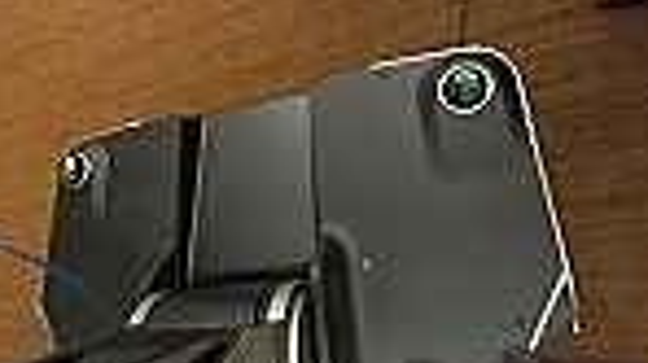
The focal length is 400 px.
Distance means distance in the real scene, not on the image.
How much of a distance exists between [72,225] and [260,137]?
11.98 inches

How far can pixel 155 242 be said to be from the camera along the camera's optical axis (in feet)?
1.653

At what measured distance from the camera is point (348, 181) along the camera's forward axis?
1.445ft

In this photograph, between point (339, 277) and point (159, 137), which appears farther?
point (159, 137)

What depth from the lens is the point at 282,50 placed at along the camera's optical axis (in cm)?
79.0

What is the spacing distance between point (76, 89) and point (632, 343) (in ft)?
3.899

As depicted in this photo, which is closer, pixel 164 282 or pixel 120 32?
pixel 164 282

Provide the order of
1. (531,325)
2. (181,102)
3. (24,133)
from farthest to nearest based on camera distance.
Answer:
(24,133) → (181,102) → (531,325)

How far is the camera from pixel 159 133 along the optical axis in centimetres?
54.3

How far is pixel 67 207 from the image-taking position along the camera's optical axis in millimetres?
564

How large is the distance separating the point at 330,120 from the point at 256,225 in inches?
6.25

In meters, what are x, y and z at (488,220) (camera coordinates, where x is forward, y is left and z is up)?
(0.396, -0.161, -0.039)

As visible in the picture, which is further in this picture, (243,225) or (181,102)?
(181,102)

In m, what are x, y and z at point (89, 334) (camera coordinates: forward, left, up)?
(0.509, 0.307, -0.202)

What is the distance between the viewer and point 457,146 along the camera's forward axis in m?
0.416

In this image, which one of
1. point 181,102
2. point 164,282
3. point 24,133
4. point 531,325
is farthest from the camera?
point 24,133

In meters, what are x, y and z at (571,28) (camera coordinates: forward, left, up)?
(0.632, -0.387, 0.241)

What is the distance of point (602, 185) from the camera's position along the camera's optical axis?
23.24 inches

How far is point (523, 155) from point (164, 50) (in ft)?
2.565

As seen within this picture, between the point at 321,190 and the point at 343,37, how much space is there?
0.424 meters

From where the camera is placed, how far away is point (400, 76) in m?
0.453

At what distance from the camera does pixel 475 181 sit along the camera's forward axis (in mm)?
405

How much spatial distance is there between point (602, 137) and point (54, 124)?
44.81 inches
